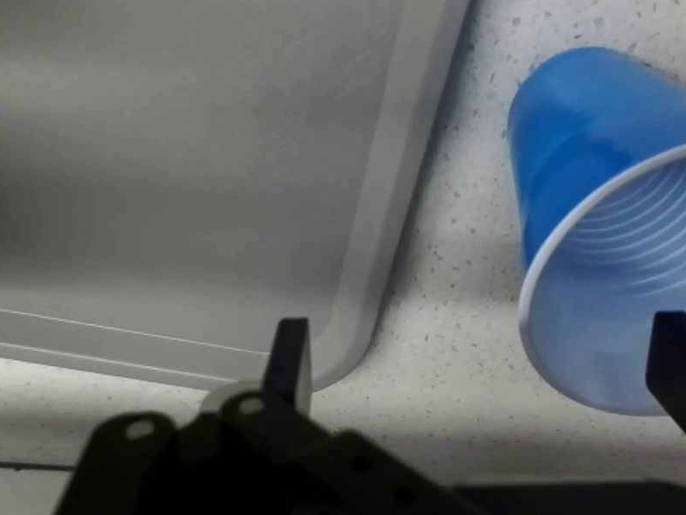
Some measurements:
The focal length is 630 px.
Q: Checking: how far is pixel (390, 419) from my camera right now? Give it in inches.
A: 14.7
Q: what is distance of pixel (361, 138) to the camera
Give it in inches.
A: 10.5
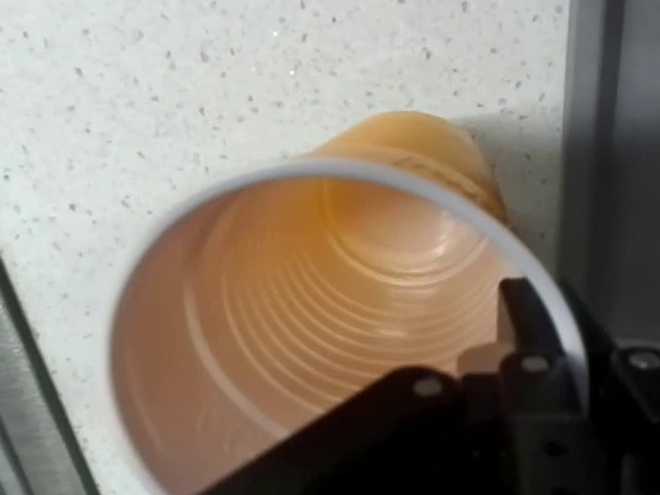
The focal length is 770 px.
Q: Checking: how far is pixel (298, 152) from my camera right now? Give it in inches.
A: 11.5
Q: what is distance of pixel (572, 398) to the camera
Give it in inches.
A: 4.4
